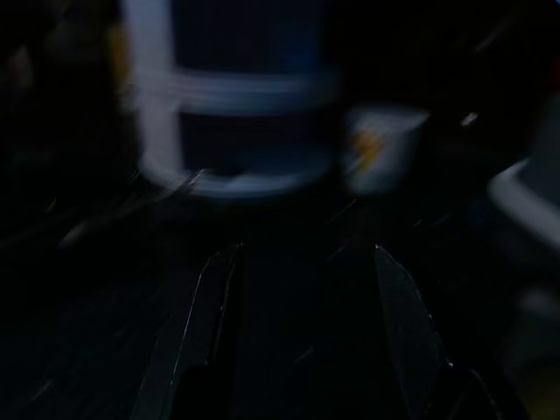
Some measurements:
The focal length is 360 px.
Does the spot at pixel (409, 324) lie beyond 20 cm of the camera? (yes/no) no
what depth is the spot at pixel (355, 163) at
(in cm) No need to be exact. 38 cm
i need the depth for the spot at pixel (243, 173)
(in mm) 373 mm
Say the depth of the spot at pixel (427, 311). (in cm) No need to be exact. 8 cm
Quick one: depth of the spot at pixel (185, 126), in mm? 341 mm
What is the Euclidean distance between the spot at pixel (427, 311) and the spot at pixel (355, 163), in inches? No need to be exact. 12 in
